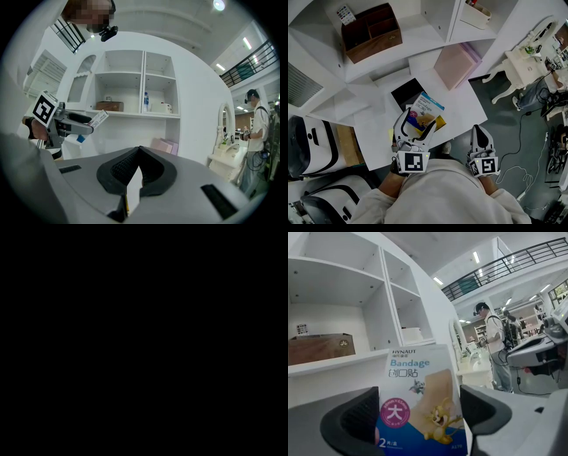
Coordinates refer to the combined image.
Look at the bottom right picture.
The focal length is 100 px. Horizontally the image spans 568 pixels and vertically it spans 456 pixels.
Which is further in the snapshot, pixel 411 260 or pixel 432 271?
pixel 432 271

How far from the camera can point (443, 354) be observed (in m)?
0.119

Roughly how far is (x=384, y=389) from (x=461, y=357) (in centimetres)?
147.0

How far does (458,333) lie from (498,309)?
445.4 centimetres

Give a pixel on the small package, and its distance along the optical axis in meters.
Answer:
(420, 403), 0.087 meters

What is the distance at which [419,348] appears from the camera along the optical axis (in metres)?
0.121

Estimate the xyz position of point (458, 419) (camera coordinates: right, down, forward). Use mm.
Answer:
(30, 73, 79)

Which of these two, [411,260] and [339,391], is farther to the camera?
[411,260]

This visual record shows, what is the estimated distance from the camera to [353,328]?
15.95 inches

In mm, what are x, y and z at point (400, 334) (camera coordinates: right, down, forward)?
(-108, -38, 367)

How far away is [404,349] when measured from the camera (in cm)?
11.8

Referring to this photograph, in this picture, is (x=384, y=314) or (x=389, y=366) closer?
(x=389, y=366)

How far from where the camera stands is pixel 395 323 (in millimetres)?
360

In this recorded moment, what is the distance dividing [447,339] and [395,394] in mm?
1322

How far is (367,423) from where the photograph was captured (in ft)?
0.197

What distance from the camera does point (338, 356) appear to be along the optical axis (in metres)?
0.204

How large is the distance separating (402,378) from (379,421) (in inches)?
2.00

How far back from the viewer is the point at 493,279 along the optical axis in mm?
3042
